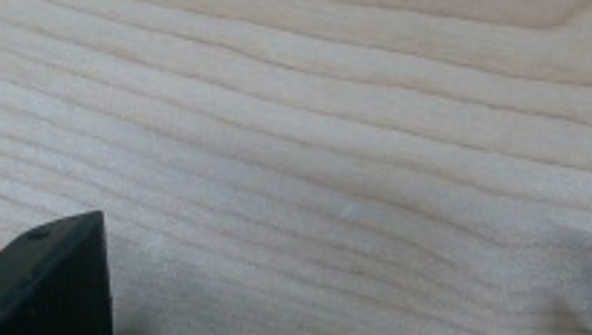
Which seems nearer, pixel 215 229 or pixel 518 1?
pixel 215 229

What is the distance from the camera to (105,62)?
0.13 metres

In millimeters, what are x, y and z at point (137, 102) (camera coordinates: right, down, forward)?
(-32, -13, 127)

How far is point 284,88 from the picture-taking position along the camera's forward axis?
12.9 centimetres

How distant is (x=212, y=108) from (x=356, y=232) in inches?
1.53

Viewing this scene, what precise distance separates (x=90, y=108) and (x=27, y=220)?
0.087 feet

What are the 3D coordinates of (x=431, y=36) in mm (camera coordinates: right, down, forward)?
(29, -28, 136)

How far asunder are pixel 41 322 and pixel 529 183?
87 millimetres

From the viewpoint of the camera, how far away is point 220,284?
106 mm

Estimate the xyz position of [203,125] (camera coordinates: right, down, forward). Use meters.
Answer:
(-0.018, -0.008, 0.124)

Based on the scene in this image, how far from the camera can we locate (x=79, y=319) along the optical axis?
0.08 meters

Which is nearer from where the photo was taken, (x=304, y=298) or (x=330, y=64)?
(x=304, y=298)

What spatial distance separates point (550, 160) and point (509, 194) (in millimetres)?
12

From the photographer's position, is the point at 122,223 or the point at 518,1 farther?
the point at 518,1

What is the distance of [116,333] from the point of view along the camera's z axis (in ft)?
0.33

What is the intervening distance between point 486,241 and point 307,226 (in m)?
0.03

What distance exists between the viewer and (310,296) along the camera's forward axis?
0.344 feet

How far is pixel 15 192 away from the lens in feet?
0.38

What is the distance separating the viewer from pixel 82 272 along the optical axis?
3.15 inches

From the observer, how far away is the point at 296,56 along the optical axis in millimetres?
133

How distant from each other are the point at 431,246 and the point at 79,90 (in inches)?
2.99
